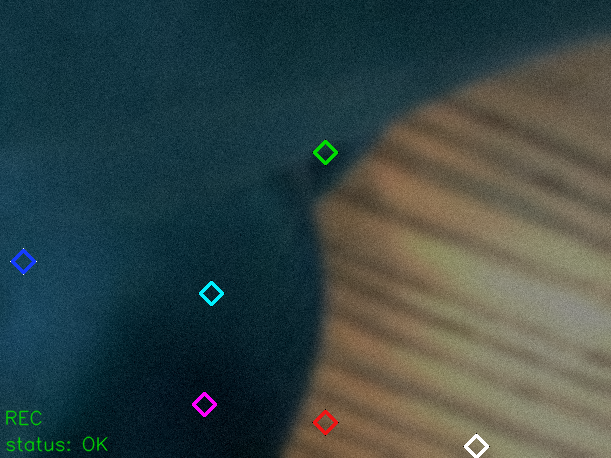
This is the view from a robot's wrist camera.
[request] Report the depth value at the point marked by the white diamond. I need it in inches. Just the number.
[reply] 5.8
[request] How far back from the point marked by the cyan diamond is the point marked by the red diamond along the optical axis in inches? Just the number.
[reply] 2.0
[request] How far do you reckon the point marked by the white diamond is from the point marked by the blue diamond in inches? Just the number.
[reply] 3.6
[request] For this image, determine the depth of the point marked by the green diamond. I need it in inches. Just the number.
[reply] 4.0
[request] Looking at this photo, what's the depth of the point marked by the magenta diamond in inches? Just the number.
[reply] 3.4
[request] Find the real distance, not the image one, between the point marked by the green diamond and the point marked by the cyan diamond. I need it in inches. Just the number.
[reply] 0.9
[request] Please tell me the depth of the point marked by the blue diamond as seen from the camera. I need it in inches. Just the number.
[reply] 3.7
